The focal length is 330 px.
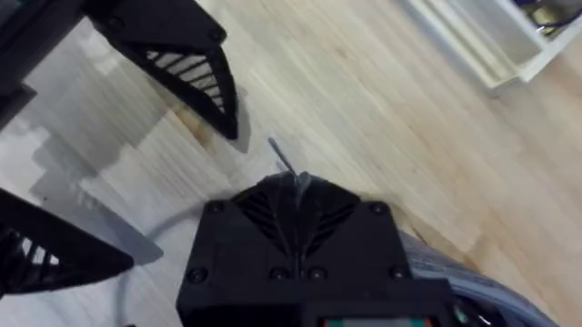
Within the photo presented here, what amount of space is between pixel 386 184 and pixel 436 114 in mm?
79

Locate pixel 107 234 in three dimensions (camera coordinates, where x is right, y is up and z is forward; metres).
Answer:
(-0.141, -0.058, 0.250)

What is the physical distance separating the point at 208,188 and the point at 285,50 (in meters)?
0.134

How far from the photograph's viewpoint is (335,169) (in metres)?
0.278

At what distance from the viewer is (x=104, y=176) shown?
0.837ft

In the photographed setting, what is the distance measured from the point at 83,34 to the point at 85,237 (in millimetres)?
176

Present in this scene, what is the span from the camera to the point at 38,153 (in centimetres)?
25.1

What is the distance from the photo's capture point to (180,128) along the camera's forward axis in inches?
10.50

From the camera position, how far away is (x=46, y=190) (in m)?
0.249

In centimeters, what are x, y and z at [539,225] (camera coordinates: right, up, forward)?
(21.6, -5.9, 29.2)

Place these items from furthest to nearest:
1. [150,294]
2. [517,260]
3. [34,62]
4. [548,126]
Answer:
[548,126] > [517,260] > [150,294] > [34,62]

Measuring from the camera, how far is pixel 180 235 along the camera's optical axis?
0.841ft

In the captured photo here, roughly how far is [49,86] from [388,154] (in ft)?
0.912

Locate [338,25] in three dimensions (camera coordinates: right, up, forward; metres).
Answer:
(0.039, 0.119, 0.296)

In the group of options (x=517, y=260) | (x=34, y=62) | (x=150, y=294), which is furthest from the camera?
(x=517, y=260)

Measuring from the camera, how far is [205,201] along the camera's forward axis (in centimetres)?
26.2

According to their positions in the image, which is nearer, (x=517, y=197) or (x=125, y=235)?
(x=125, y=235)

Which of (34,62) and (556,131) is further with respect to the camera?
(556,131)

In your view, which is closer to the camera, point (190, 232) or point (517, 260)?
point (190, 232)

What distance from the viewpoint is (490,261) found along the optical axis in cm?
28.2

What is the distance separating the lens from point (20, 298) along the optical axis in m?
0.238

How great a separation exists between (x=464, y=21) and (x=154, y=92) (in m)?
0.278

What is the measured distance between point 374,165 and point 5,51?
0.241 metres
